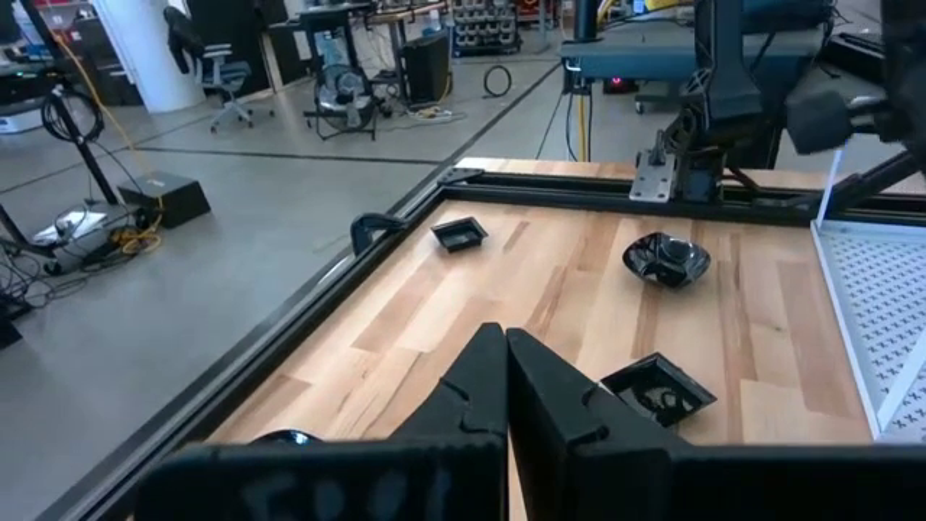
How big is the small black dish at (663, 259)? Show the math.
Physical size ≈ 8.1 cm
Edges: (628, 248), (704, 273)
Apparent size = √((704 - 628)² + (273 - 248)²) = 80 px
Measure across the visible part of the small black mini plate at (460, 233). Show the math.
Physical size ≈ 5.9 cm
Edges: (438, 240), (482, 228)
Apparent size = √((482 - 438)² + (240 - 228)²) = 46 px
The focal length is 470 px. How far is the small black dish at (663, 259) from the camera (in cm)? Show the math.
Depth = focal length · physical size / apparent size = 470 · 8.1 / 80 = 47.6 cm
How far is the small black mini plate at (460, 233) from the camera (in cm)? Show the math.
Depth = focal length · physical size / apparent size = 470 · 5.9 / 46 = 60.3 cm
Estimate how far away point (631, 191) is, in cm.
64.6
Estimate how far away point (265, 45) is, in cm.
504.2
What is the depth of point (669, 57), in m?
0.880
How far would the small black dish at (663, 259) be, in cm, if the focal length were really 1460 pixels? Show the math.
Depth = focal length · physical size / apparent size = 1460 · 8.1 / 80 = 147.8 cm
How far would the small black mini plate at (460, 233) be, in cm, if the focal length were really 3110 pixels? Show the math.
Depth = focal length · physical size / apparent size = 3110 · 5.9 / 46 = 398.9 cm
